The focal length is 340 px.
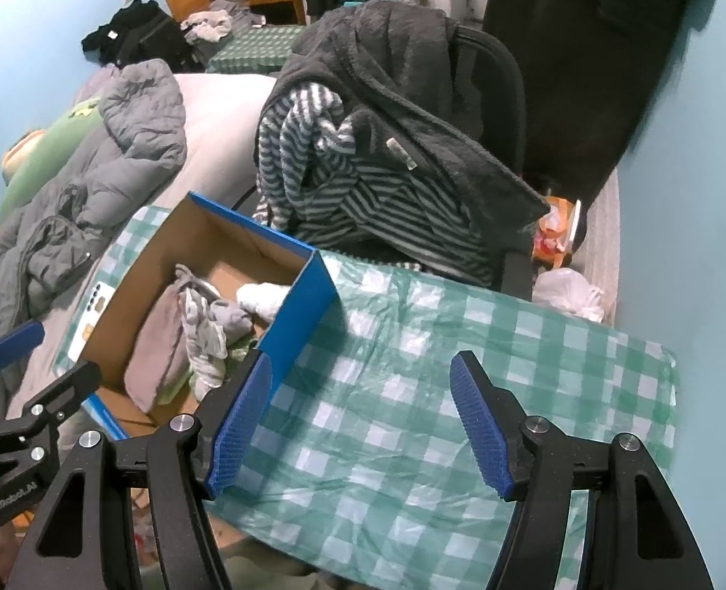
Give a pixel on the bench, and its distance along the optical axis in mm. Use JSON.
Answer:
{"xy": [430, 411], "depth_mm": 370}

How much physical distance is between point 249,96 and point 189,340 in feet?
3.557

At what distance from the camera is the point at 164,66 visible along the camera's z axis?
3.503 feet

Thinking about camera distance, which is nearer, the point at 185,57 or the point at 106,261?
the point at 106,261

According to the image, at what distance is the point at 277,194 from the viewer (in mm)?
607

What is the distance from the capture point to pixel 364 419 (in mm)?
376

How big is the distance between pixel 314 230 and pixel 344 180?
13.4 cm

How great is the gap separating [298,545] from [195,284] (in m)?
0.351

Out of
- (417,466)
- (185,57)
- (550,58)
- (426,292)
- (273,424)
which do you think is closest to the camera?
(417,466)

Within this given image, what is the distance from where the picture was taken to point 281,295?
401 millimetres

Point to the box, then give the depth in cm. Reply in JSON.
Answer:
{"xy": [293, 323], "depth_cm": 35.8}

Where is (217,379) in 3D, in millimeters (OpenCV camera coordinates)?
(-174, 103, 372)

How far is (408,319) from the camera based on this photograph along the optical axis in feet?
1.366

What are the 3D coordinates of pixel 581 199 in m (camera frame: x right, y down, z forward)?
(0.792, -0.332, 1.001)

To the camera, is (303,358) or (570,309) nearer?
(303,358)

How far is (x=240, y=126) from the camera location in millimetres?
999

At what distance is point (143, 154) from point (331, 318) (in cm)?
89.3

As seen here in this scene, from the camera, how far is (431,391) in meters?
0.380

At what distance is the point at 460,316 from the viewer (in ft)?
1.346
